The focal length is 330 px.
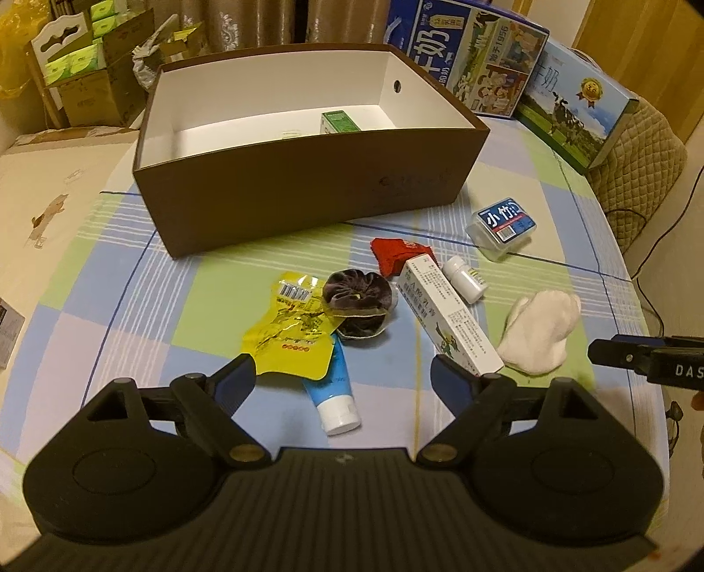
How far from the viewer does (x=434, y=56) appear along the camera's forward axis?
427 millimetres

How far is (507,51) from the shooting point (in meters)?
0.42

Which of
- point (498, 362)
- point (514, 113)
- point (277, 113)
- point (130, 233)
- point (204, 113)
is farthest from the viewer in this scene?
point (514, 113)

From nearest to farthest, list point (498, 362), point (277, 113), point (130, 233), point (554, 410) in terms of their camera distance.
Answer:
point (554, 410) → point (498, 362) → point (130, 233) → point (277, 113)

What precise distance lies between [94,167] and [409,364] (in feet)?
3.44

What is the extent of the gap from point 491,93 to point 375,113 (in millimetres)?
242

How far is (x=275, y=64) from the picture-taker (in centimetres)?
38.5

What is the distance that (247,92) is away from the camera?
410 mm

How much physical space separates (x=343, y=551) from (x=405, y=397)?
0.24m

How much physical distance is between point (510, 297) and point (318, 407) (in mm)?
242

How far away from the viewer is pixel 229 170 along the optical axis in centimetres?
24.3

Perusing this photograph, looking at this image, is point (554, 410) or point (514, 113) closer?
point (554, 410)

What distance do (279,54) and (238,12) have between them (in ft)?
4.38

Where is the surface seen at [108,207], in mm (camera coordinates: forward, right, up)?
(334, -301, 92)

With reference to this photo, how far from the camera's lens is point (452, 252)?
0.36 meters

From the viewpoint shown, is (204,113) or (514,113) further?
(514,113)

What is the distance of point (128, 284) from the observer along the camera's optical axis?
11.20 inches

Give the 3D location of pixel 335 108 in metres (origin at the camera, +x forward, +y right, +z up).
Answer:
(0.484, -0.014, 0.278)

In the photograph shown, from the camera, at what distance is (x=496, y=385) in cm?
9.1

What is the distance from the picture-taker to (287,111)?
1.527 ft

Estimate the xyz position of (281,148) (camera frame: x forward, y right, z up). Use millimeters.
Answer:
(244, -50, 104)

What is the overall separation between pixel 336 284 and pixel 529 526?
242 millimetres

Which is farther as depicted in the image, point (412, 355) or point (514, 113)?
point (514, 113)
